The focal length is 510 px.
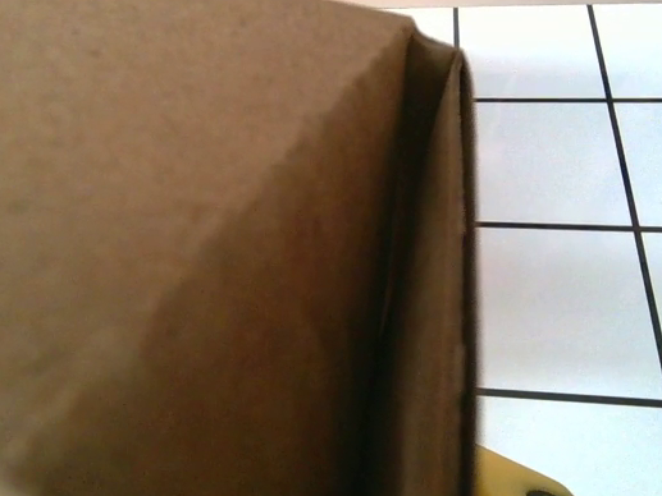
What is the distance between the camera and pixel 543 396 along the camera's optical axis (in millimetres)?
255

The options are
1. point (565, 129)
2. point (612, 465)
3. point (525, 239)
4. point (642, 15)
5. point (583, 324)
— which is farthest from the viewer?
point (642, 15)

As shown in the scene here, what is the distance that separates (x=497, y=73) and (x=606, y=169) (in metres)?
0.10

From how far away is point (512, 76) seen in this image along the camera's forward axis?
14.04 inches

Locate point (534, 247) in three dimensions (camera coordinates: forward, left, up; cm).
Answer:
(29.4, -11.9, 0.0)

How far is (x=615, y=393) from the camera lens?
0.25 metres

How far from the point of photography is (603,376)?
10.08 inches

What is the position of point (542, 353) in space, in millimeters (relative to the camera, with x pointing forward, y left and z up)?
(265, -111, -56)

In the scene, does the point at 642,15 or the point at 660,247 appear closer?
the point at 660,247

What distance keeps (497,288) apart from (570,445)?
87 mm

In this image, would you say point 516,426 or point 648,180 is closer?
point 516,426

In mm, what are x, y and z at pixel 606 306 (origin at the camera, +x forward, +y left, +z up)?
(273, -150, -32)

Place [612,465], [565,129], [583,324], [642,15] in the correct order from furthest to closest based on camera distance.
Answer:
[642,15], [565,129], [583,324], [612,465]

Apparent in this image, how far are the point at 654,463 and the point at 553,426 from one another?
0.05 metres

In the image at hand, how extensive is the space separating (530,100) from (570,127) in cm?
3.3

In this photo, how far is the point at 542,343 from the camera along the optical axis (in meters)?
0.27

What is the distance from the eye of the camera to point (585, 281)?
0.920 feet

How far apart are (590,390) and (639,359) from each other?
31 millimetres

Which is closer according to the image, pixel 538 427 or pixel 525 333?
pixel 538 427

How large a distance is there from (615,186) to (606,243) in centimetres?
4.2

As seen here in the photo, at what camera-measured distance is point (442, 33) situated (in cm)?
38.4

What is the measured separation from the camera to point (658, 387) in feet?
0.82

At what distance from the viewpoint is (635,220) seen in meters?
0.29
